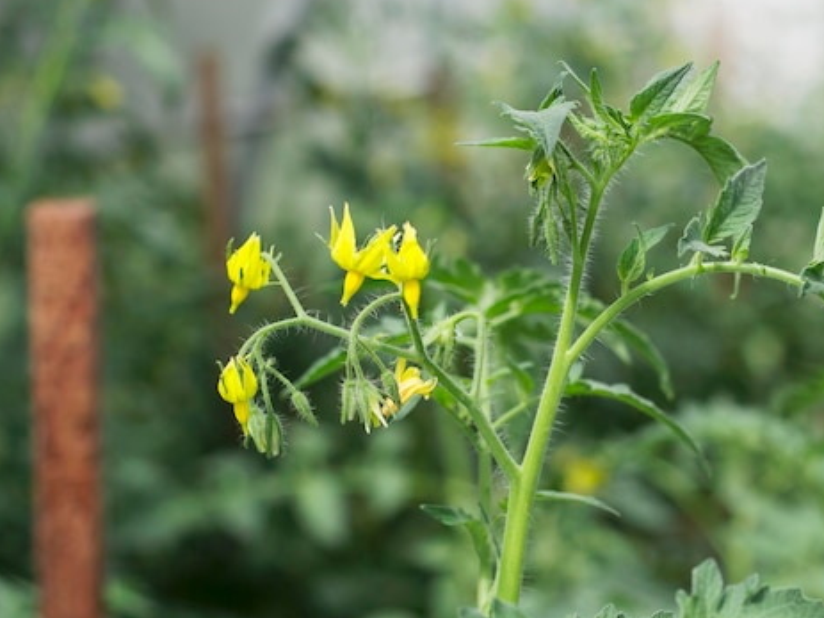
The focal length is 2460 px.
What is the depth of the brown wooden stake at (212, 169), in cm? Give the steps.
Opposite edges: (206, 48), (221, 261)
True size ≈ 30.5 cm
Apparent size = sqrt((221 - 206)^2 + (261 - 48)^2) = 214 px
Distance = focal length * true size / apparent size = 2460 * 30.5 / 214 = 350.6 cm
